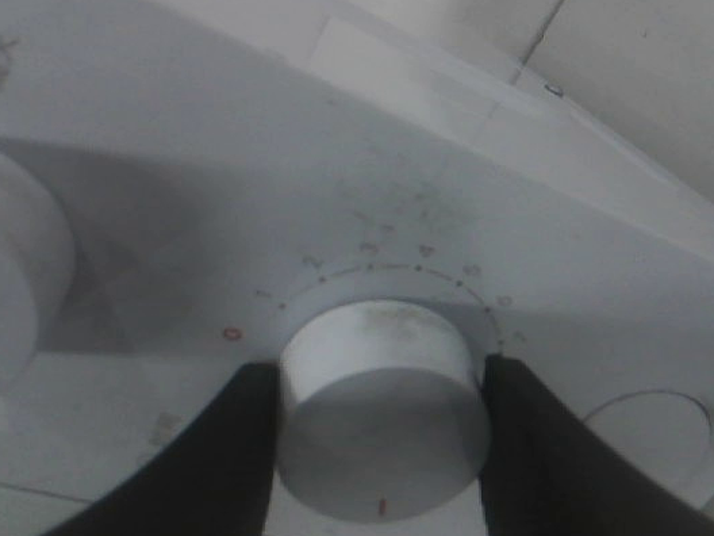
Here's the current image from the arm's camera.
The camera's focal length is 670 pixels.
Q: Is the spot at pixel (x=352, y=71) less than 2.9in away from where the picture was taken? Answer yes or no.
A: No.
Q: Please tell me the depth of the spot at pixel (x=706, y=205) as seen from the camera. In inches, please.
A: Looks like 7.5in.
Q: How far are the spot at pixel (x=267, y=207) and the spot at pixel (x=221, y=94) from each other? In inches, please.
A: Close to 0.7in.
Q: Along the viewing direction, how far away is the spot at pixel (x=598, y=99)? In inches, please.
A: It's roughly 11.1in from the lens.
Q: What's the straight distance from the spot at pixel (x=706, y=205) over to the spot at pixel (x=103, y=452)? In inches, please.
A: ~6.6in
